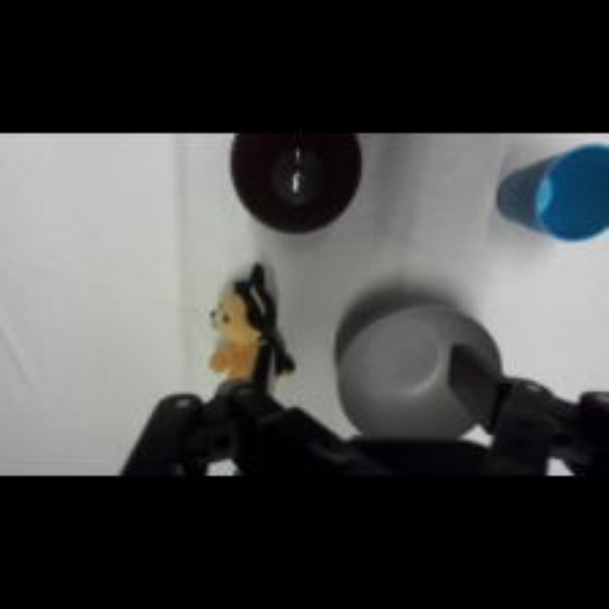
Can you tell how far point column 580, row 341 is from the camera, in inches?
16.1
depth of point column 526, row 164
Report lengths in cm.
35.0
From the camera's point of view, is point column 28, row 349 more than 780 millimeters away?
no
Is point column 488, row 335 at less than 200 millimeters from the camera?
no
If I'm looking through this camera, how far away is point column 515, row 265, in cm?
38.2
